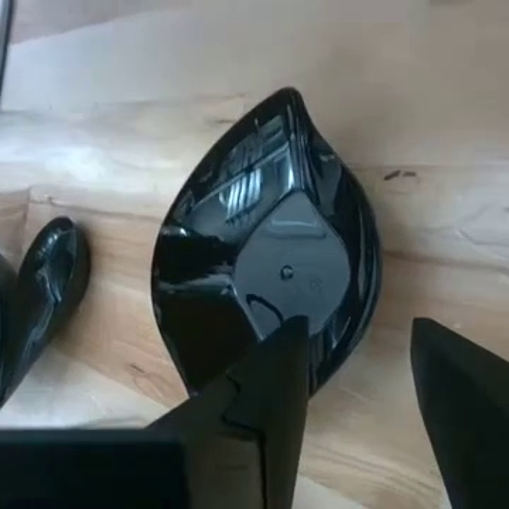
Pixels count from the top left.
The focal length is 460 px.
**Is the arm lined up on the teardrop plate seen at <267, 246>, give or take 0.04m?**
Yes

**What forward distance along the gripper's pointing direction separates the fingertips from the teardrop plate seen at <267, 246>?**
31mm

